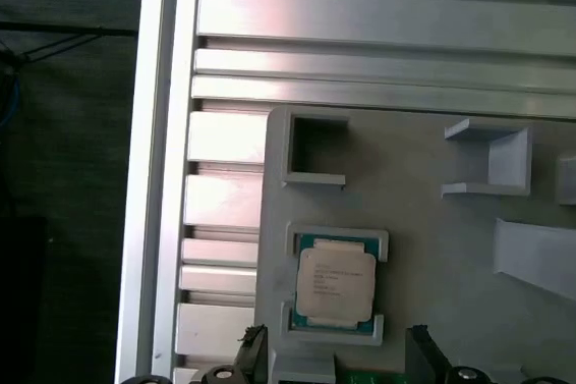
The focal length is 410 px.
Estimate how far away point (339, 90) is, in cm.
25.1
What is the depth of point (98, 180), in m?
1.09
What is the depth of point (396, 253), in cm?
24.1
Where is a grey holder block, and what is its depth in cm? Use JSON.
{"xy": [504, 168], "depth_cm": 22.3}
